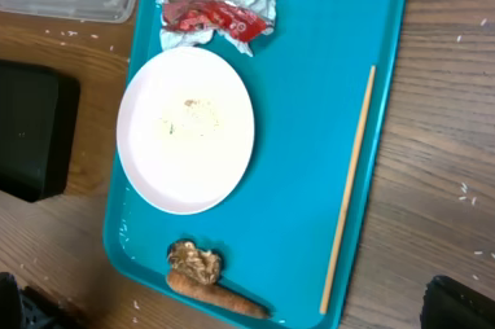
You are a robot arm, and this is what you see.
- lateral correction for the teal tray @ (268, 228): right
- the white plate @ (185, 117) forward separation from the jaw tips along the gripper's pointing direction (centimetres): 36.7
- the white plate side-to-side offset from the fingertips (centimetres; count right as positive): -4.1
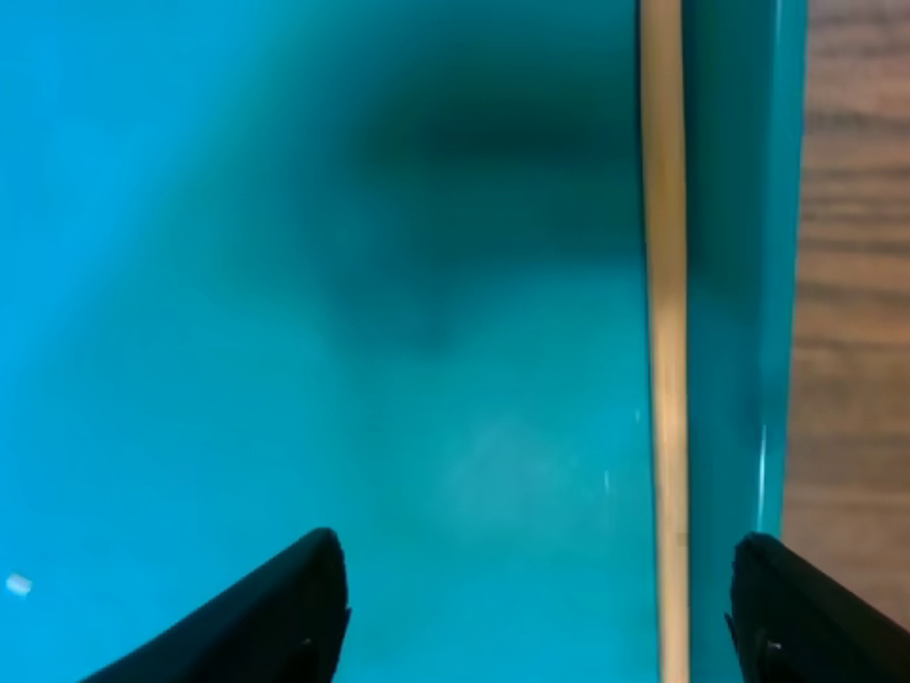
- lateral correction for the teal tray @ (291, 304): left
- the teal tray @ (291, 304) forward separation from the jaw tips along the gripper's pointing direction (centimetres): 4.3
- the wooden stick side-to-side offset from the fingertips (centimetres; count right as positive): 2.1
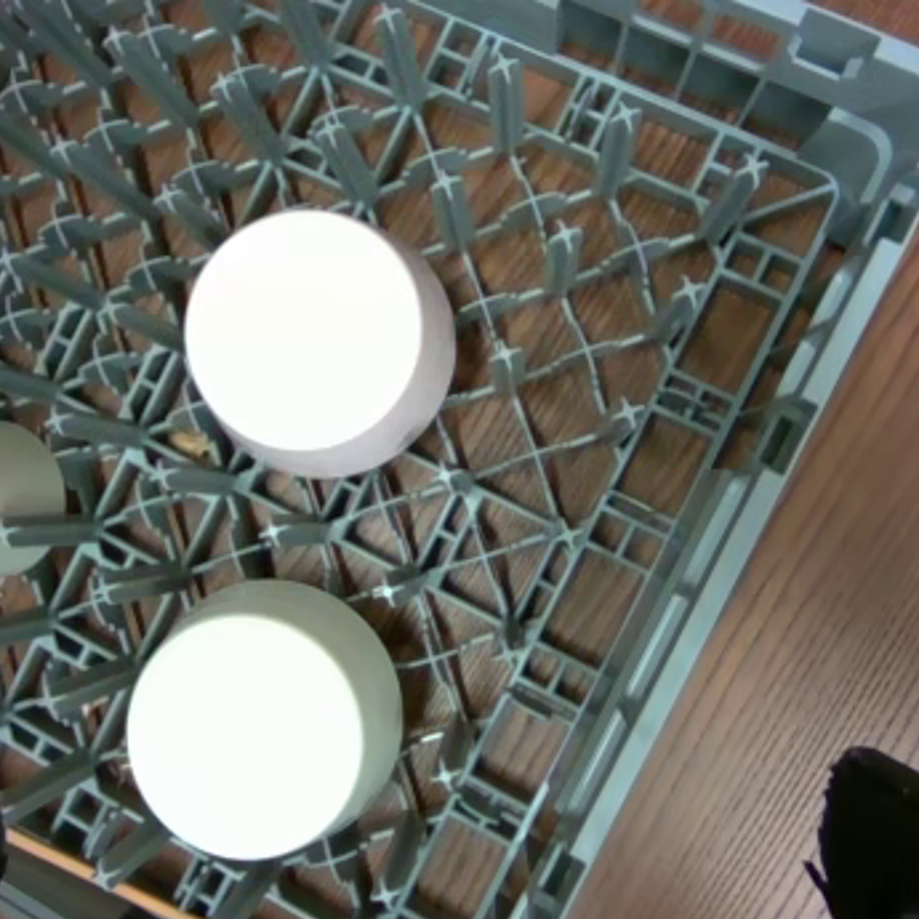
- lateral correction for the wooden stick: left
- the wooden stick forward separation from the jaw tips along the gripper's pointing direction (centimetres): 22.8
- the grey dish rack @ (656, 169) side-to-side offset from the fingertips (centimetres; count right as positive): 11.8
